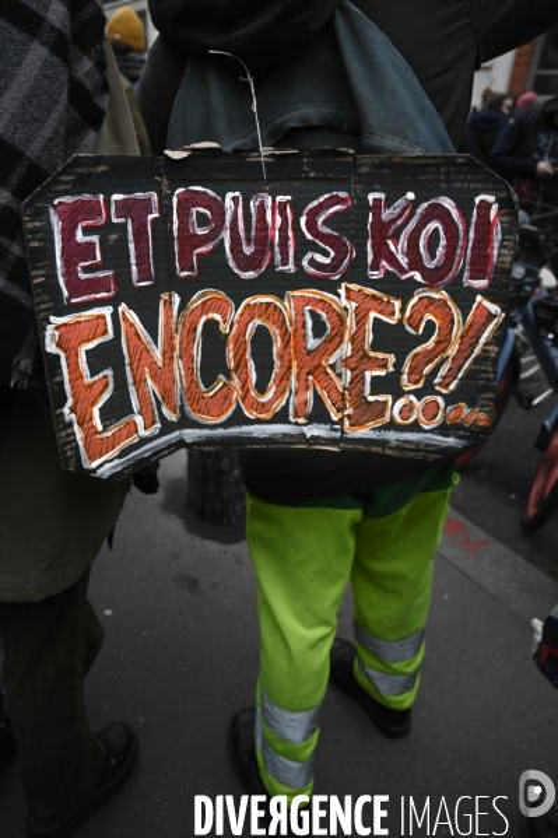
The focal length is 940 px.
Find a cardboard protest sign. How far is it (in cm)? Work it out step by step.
Pixel: (267, 302)
Edge pixels: (37, 311), (506, 294)
Apparent size = √((506 − 37)² + (311 − 294)²) = 469 px
Real size ≈ 64.2 cm
Distance from the camera = focal length × real size / apparent size = 940 × 64.2 / 469 = 128.7 cm
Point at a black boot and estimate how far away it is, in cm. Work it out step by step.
Pixel: (108, 779)
Edge pixels: (60, 837), (134, 732)
Apparent size = √((134 − 60)² + (837 − 732)²) = 128 px
Real size ≈ 26.0 cm
Distance from the camera = focal length × real size / apparent size = 940 × 26.0 / 128 = 190.9 cm
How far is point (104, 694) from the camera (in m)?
2.144
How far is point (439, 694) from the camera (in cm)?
217.0
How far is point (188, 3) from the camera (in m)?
1.266
